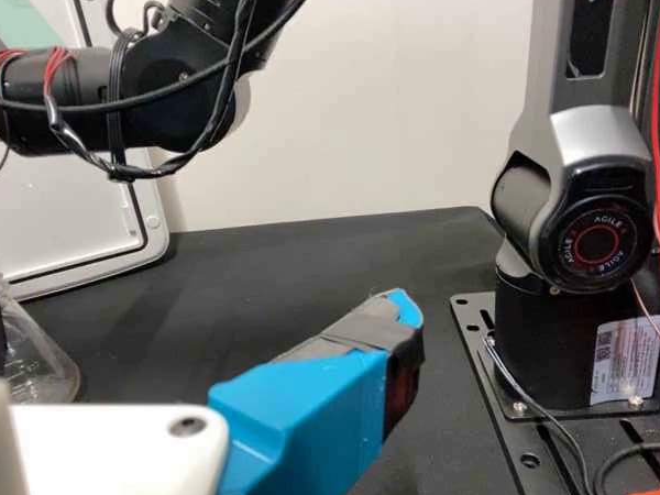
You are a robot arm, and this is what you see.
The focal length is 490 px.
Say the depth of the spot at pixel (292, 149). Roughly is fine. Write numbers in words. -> seven hundred six millimetres
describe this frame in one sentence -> A blue and grey gripper finger reaches over a black tabletop, with a black robot arm mounted on a metal plate at right, another dark arm wrapped in cables at upper left, and part of a clear glass vessel at the left edge.
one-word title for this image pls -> Robotics
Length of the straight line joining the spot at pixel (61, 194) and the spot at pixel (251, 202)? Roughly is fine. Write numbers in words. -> two hundred fifty millimetres
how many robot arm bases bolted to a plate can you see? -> Just one
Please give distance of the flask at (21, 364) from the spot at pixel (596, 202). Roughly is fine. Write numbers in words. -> three hundred ninety-five millimetres
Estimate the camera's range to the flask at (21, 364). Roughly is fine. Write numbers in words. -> three hundred sixty-nine millimetres
